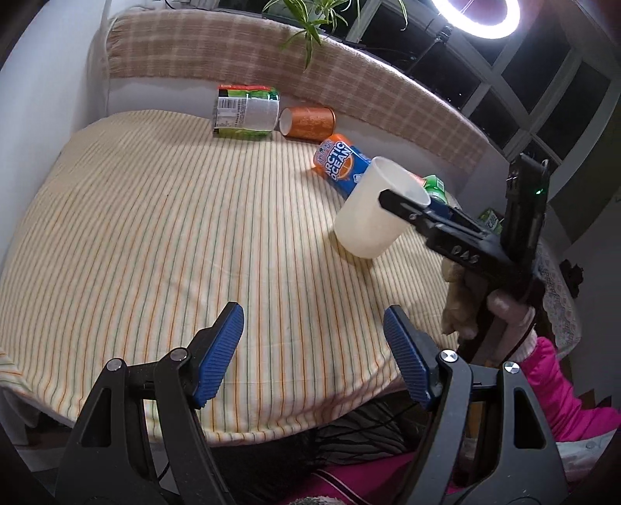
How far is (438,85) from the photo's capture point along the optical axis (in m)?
1.010

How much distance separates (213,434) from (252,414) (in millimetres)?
36

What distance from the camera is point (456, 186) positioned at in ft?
2.068

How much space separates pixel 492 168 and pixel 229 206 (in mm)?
757

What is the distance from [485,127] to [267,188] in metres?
1.775

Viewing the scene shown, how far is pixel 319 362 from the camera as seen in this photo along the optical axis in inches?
7.40

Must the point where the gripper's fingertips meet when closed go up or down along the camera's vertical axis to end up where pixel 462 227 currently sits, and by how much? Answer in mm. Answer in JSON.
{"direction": "up", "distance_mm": 49}

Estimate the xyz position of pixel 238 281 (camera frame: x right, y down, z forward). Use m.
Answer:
(-0.065, 0.031, 0.206)

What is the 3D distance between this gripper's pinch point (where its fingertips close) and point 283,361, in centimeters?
7.8

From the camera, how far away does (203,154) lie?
0.926 ft

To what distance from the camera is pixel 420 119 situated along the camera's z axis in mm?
432

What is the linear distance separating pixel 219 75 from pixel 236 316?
406mm

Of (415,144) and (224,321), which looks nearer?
(224,321)

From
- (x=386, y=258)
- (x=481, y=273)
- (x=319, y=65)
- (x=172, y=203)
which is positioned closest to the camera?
(x=481, y=273)

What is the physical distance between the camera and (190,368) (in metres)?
0.066

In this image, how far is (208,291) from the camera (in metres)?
0.189

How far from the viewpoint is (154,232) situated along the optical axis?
19.3 centimetres

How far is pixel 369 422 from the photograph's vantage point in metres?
0.306

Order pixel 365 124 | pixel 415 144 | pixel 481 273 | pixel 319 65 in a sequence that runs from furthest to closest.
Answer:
pixel 415 144 > pixel 365 124 > pixel 319 65 > pixel 481 273

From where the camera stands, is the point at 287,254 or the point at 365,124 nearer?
the point at 287,254

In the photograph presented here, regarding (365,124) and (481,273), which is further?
(365,124)

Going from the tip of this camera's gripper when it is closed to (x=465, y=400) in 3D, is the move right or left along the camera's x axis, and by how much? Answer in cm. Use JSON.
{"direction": "right", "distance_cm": 4.6}

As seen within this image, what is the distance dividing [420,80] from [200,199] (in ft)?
4.483

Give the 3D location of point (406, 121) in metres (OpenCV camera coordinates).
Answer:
(0.206, -0.270, 0.438)

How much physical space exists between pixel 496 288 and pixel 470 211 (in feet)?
2.532

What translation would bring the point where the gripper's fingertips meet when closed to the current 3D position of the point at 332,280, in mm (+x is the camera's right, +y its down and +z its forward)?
(22, 0, 116)

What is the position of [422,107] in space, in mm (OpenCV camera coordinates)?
(238, -296, 408)
